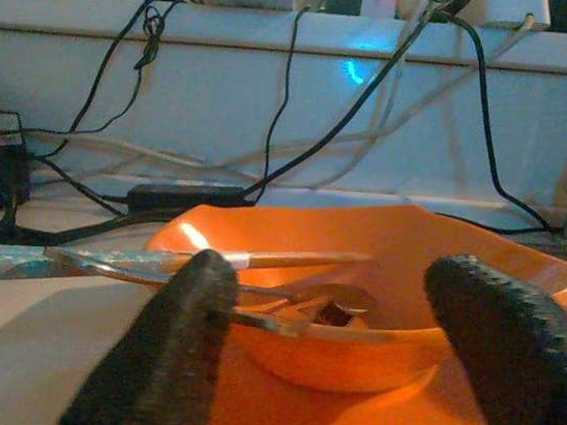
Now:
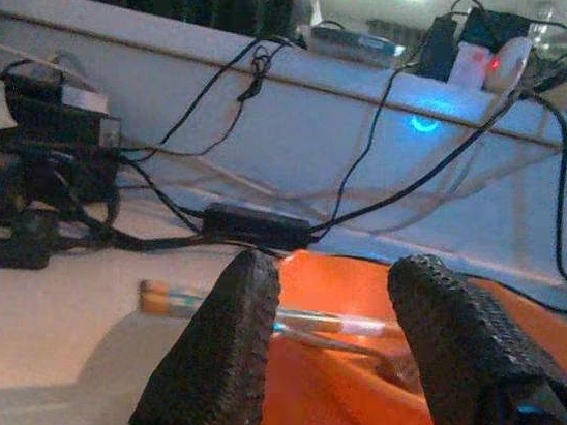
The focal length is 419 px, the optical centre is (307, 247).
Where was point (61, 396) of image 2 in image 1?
out of view
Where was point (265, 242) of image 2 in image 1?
hidden
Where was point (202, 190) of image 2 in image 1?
[127, 176]
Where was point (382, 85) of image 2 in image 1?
[288, 29]
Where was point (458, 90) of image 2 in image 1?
[367, 22]
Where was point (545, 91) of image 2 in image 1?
[460, 10]
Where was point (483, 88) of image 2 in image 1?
[396, 17]
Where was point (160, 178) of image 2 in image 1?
[82, 171]
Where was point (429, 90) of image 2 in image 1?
[337, 27]
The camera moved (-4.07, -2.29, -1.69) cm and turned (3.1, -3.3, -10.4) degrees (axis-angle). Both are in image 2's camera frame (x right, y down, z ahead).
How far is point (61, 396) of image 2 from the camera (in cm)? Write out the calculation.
Same point in image 1: out of view, so can't triangulate
Depth by eye ≈ 19.8 cm
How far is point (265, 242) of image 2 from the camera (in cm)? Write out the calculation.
Same point in image 1: hidden, so can't triangulate
Depth by eye ≈ 49.0 cm
